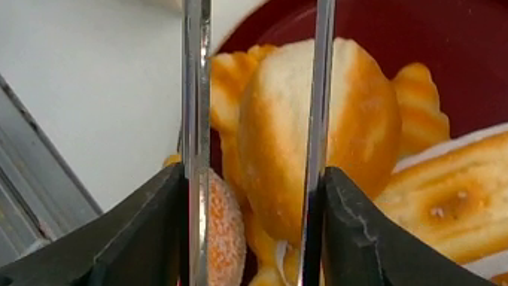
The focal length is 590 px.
Q: If you covered the half of the photo that doesn't show the bun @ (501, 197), which half would stay visible, left or right?
A: right
Q: Could the gripper sweep through the whole right half of the photo and hit the part of the plate @ (504, 54)?
A: yes
Q: Seen through the front of a slide of this image, which side holds the bun, left or right?
A: right
